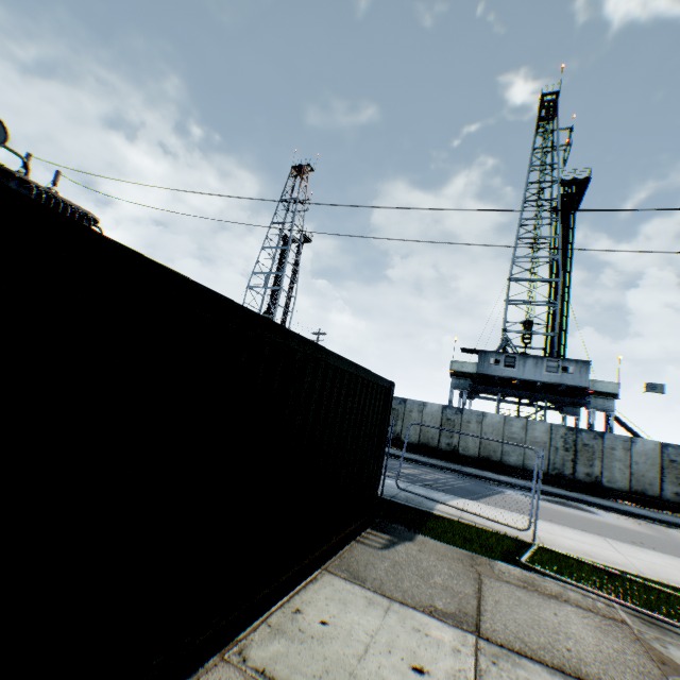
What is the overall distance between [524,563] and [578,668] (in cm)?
280

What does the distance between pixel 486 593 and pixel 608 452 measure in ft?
60.4

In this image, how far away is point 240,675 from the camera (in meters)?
2.84

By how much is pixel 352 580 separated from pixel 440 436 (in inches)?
731

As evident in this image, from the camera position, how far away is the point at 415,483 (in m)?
13.3

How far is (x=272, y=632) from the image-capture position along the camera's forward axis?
3.40 meters

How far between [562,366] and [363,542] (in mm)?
22392

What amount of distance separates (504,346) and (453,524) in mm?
25785

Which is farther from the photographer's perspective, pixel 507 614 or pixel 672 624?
pixel 672 624

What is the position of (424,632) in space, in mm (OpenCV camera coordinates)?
(960, 3328, 3865)

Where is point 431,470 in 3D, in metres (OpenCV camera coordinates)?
(4.79, 6.79, 17.73)

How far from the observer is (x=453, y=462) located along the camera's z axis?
21.1 metres

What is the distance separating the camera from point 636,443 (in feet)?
59.4

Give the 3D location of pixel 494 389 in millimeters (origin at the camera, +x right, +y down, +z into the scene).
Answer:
(11744, 3753, 25828)

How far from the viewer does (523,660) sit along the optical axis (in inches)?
146

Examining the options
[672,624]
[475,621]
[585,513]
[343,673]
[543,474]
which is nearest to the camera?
[343,673]

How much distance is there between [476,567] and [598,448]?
17500mm

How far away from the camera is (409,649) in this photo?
139 inches

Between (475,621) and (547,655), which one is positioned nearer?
(547,655)

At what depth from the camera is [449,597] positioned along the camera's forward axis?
15.6ft

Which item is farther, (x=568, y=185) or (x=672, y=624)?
(x=568, y=185)

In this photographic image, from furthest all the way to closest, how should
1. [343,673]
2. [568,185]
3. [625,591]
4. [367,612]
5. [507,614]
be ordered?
[568,185] > [625,591] > [507,614] > [367,612] > [343,673]

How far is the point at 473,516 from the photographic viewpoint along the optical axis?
927 centimetres
